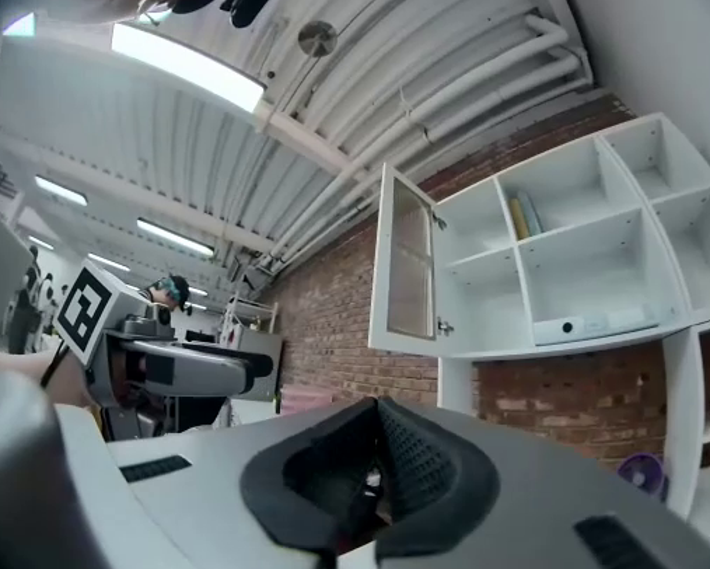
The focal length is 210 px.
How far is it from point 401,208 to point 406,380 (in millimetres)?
930

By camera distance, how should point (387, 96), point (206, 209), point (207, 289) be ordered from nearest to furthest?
1. point (387, 96)
2. point (206, 209)
3. point (207, 289)

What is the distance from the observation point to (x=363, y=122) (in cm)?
151.2

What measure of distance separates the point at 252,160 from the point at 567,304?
8.965 ft

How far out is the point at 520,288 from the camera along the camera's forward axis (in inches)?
27.70

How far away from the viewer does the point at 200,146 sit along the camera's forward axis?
1802 millimetres

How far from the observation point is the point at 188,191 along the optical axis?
2.476 m

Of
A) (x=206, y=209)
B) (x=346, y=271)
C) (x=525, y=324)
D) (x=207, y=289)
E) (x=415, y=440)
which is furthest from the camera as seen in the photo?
(x=207, y=289)

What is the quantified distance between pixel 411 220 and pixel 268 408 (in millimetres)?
2064

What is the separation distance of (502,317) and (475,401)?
0.392 meters

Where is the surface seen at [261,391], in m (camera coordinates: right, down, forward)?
(-1.150, 1.280, 2.318)

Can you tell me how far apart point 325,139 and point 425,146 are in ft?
3.169

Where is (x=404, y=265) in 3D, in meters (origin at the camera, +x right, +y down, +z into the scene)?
(0.151, -0.059, 0.640)

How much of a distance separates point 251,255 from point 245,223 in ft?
3.031

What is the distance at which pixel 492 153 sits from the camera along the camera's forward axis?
1090mm

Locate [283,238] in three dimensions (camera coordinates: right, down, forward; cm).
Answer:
(-88.7, -56.2, 256.4)

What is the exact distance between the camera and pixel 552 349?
395 mm

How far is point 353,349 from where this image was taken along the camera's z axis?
1.586 metres

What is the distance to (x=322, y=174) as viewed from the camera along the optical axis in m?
2.092

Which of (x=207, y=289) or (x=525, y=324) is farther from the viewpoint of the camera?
(x=207, y=289)

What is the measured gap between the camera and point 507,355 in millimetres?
484

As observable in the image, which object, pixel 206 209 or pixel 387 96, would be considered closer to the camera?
pixel 387 96

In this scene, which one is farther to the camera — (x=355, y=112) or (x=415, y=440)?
(x=355, y=112)
